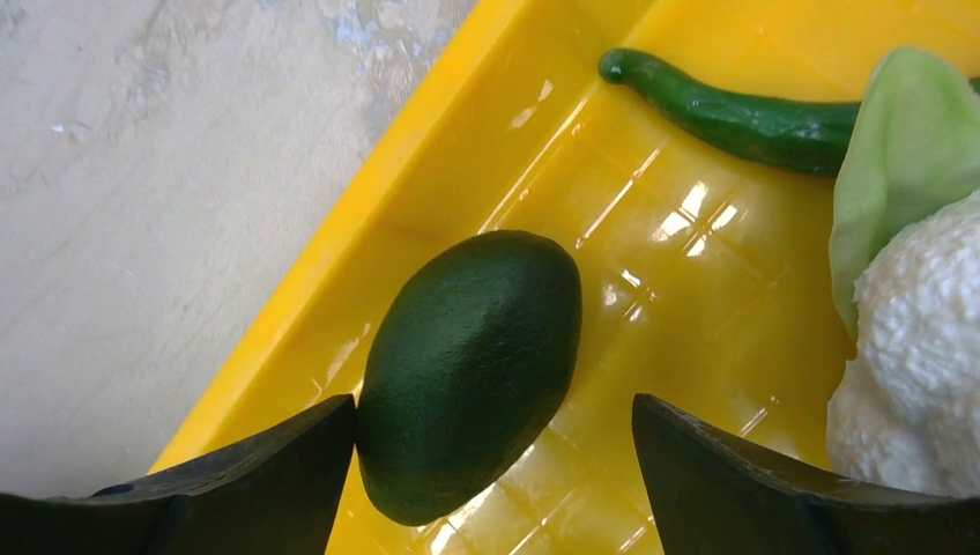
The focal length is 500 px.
L/R offset to the green fruit seen at (470, 359) ... Left by 0.5 cm
